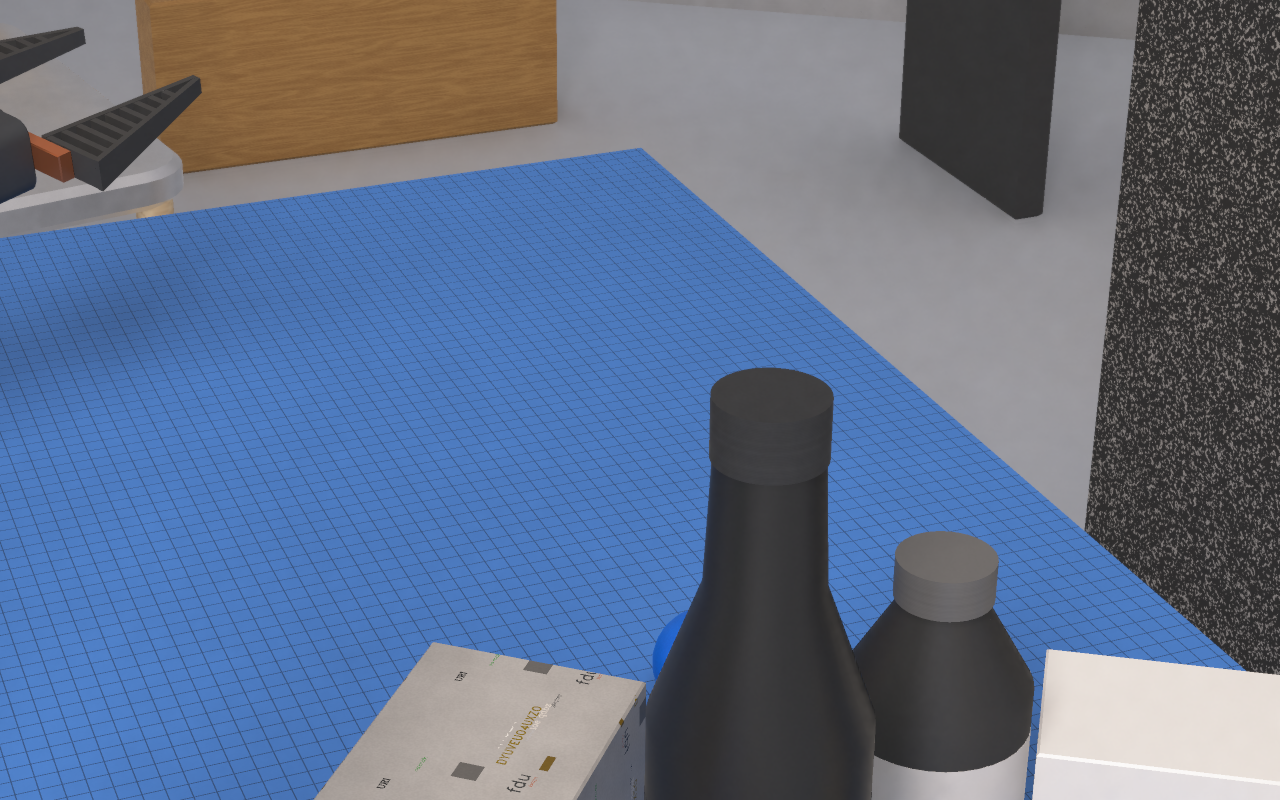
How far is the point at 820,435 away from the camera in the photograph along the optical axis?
58.6 cm

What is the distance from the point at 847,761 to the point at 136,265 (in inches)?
27.90

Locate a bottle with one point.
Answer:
(946, 678)

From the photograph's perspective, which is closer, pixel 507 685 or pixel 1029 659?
pixel 507 685

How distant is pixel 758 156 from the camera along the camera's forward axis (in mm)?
3104

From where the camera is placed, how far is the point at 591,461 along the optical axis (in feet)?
3.443

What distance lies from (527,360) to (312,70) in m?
1.972

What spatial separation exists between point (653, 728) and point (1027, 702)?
0.142m

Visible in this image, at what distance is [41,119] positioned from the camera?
74.18 inches

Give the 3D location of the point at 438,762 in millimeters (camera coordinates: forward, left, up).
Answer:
(732, 61, -109)

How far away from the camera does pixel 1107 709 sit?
0.760 m

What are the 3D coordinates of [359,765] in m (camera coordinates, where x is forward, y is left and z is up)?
(0.731, 0.084, -0.110)

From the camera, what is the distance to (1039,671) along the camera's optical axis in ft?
2.968

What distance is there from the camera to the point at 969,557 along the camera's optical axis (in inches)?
27.85

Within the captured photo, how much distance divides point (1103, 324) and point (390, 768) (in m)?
2.023

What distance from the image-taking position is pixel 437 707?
2.489 feet

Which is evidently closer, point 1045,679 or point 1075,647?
point 1045,679

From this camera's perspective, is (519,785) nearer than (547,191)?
Yes
